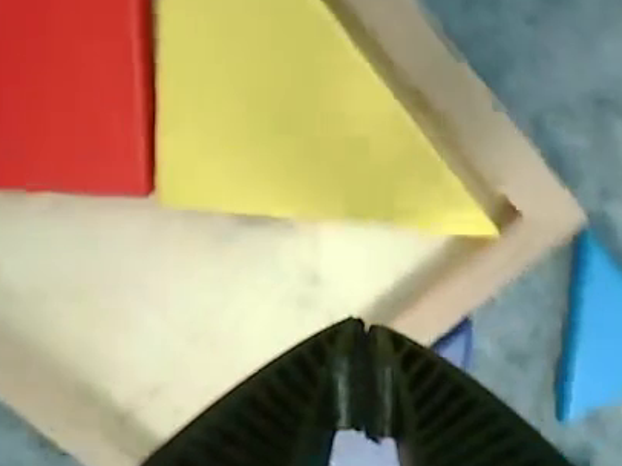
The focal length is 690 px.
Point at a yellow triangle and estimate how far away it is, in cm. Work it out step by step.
Location: (279, 124)
Opposite edges: (157, 169), (343, 29)
Size in pixels = √((343 − 157)² + (169 − 29)²) = 233 px
Physical size ≈ 4.5 cm
Depth = focal length × physical size ÷ size in pixels = 690 × 4.5 ÷ 233 = 13.3 cm
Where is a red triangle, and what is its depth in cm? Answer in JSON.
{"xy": [28, 68], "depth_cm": 12.7}
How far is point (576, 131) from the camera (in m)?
0.146
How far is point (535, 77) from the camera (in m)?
0.142
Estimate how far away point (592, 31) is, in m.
0.140
